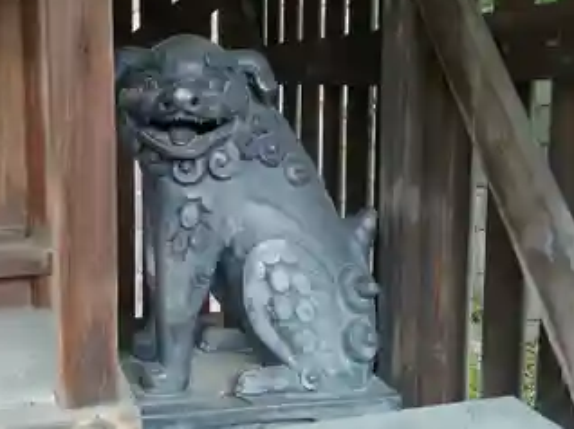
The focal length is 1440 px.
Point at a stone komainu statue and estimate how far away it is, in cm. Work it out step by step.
Location: (239, 224)
Edges: (159, 44), (314, 390)
Apparent size = √((314 - 159)² + (390 - 44)²) = 379 px
Real size ≈ 60.0 cm
Distance = focal length · real size / apparent size = 1440 · 60.0 / 379 = 228.0 cm
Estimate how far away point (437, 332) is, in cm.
230.0
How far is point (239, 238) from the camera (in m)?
2.272
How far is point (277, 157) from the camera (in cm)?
230.8
